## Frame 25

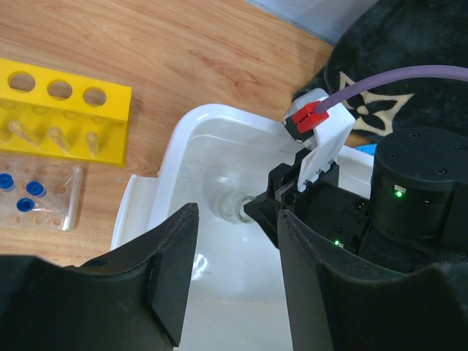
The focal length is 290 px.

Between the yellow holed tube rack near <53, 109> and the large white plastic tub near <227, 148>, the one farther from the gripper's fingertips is the yellow holed tube rack.
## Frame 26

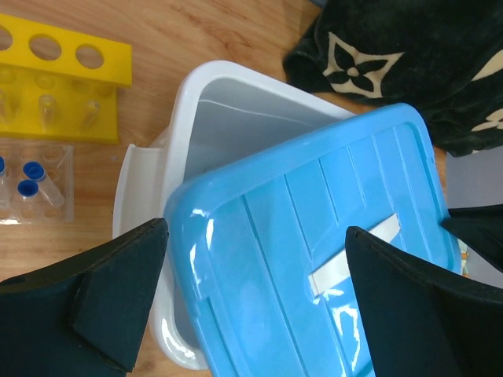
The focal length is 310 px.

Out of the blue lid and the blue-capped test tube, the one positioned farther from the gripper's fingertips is the blue-capped test tube.
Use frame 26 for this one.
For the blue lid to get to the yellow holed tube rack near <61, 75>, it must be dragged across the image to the left.
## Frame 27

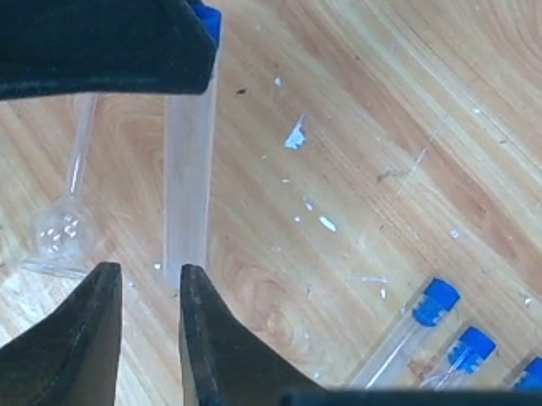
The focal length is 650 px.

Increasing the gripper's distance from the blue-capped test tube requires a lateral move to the left.
